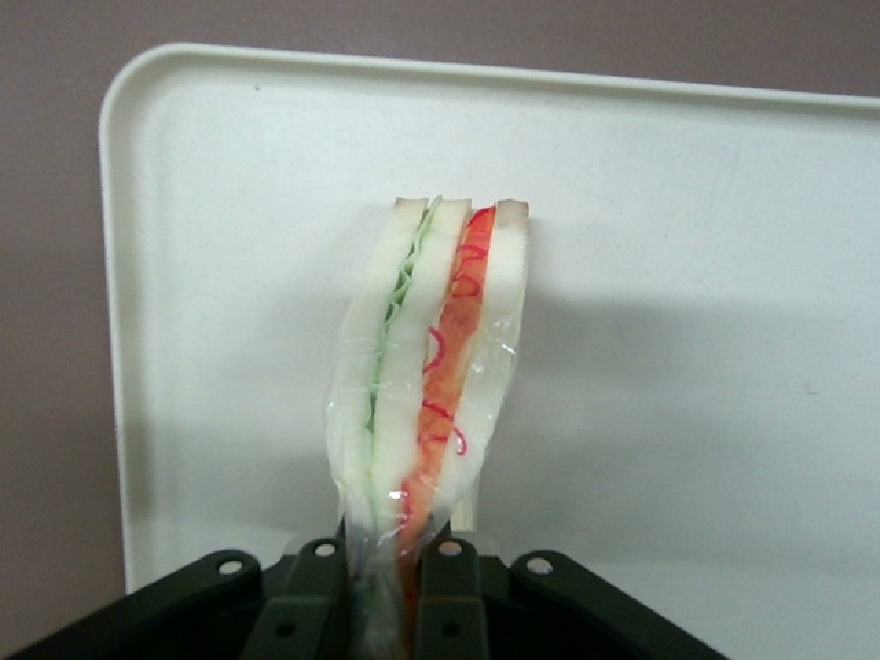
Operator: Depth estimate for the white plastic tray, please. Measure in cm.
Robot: around 21.8cm
